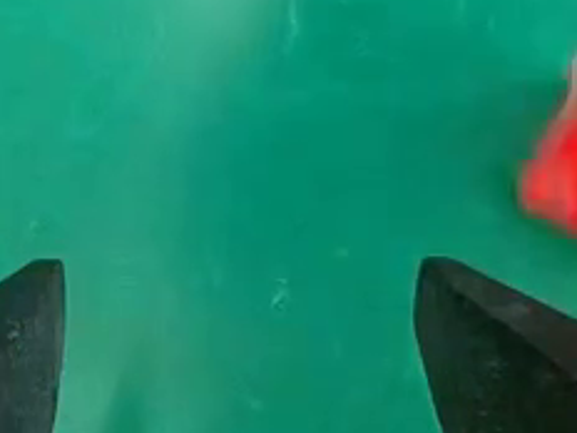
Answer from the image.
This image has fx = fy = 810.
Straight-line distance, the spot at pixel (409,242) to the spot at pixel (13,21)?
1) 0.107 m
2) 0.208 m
1
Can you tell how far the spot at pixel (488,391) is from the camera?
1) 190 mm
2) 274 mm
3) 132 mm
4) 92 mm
4
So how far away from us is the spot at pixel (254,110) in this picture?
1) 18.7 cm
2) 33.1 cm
1
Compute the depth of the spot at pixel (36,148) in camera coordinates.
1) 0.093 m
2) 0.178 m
2
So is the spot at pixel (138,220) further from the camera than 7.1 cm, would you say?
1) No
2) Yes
2
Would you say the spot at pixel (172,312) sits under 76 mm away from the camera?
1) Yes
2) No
2
